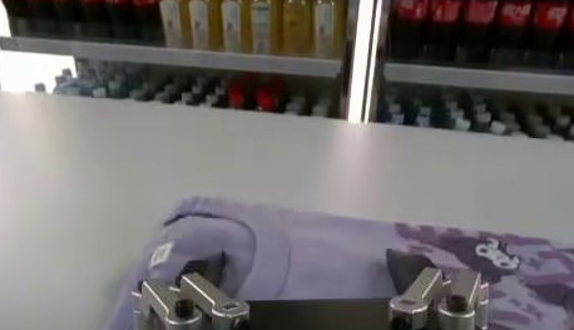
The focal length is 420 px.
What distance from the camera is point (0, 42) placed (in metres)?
1.094

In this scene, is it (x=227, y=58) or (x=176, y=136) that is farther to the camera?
(x=227, y=58)

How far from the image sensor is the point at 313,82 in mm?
1208

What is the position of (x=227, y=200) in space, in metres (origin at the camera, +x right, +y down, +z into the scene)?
(-0.045, 0.027, 0.317)

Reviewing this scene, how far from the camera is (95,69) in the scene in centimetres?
129.0

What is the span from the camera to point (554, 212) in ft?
1.036

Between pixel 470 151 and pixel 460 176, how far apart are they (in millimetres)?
58

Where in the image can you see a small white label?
(159, 254)

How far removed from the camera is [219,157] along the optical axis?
38.2 centimetres

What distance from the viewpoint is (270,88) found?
44.32 inches

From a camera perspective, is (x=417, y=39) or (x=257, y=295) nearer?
(x=257, y=295)

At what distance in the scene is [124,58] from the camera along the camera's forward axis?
3.426ft

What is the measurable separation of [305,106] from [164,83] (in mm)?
440

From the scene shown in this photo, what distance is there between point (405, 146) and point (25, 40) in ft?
3.486

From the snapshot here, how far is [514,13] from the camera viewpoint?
860 mm

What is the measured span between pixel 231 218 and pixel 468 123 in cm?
83.5

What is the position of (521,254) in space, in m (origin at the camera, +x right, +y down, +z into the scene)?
(0.135, 0.051, 0.233)

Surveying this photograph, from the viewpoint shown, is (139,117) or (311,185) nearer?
(311,185)
